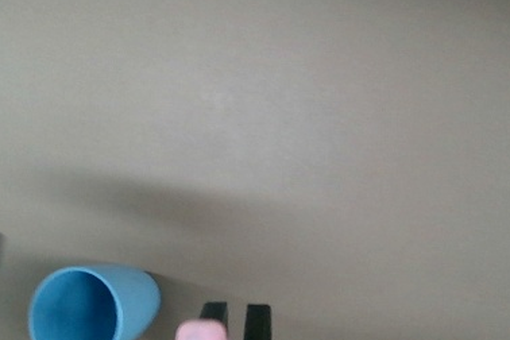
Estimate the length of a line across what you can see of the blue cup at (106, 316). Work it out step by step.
Physical size ≈ 11.0 cm
Edges: (27, 321), (155, 314)
Size in pixels = √((155 − 27)² + (321 − 314)²) = 128 px
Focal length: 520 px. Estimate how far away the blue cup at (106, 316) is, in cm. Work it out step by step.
Depth = focal length × physical size / size in pixels = 520 × 11.0 / 128 = 44.7 cm
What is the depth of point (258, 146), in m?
0.495
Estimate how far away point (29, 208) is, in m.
0.534
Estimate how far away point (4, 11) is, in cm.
56.5
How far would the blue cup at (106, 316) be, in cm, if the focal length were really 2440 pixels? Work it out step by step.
Depth = focal length × physical size / size in pixels = 2440 × 11.0 / 128 = 209.7 cm
